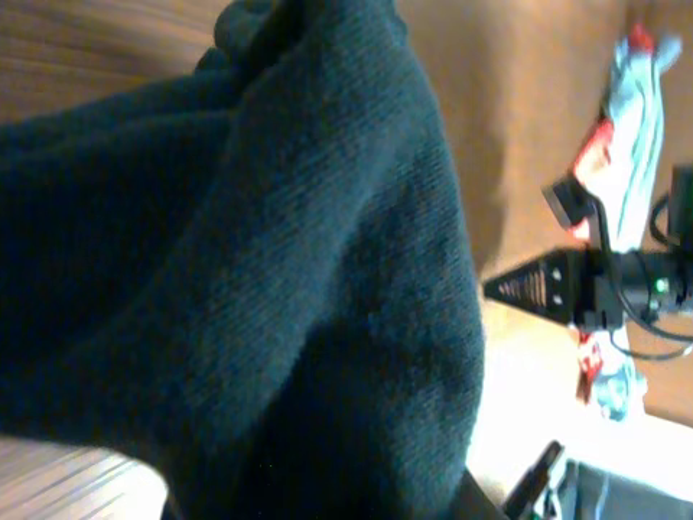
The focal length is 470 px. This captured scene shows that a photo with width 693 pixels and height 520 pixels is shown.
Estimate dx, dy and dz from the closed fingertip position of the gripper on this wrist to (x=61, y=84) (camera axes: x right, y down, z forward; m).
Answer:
(-0.099, -0.092, 0.065)

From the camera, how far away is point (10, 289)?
0.270 feet

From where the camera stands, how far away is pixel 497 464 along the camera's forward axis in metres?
0.541

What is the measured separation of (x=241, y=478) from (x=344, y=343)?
25 millimetres

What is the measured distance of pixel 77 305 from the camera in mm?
81

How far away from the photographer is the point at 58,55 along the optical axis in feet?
0.519

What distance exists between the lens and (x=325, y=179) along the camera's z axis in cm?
6.8

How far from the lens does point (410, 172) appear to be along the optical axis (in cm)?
7.5

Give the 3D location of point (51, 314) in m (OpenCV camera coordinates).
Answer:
(-0.050, 0.009, 0.081)

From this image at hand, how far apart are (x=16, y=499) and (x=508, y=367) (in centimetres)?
46.3

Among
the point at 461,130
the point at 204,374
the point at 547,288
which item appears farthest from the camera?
the point at 547,288

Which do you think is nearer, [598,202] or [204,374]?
[204,374]

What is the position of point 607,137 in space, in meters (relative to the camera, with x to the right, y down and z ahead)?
(0.376, -0.176, 0.655)

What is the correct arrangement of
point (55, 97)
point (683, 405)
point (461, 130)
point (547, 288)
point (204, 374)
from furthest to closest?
1. point (683, 405)
2. point (547, 288)
3. point (461, 130)
4. point (55, 97)
5. point (204, 374)

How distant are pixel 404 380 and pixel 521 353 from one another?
526mm

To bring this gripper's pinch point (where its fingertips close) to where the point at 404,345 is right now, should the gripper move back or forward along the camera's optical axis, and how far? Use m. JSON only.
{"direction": "back", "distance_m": 0.023}

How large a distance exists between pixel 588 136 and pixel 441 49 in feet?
1.310

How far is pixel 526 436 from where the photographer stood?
613 mm

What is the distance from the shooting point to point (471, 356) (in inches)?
2.86

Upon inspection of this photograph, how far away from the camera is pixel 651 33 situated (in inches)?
31.00

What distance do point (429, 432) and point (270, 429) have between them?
0.024 m

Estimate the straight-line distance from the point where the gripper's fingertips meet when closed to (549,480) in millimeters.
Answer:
693

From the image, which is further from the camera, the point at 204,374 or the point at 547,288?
the point at 547,288

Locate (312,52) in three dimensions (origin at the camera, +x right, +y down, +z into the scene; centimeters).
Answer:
(-0.5, -3.0, 6.9)

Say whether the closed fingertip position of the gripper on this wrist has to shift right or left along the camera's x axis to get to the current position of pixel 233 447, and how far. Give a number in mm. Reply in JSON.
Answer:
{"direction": "left", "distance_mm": 20}

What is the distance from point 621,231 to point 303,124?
825 millimetres
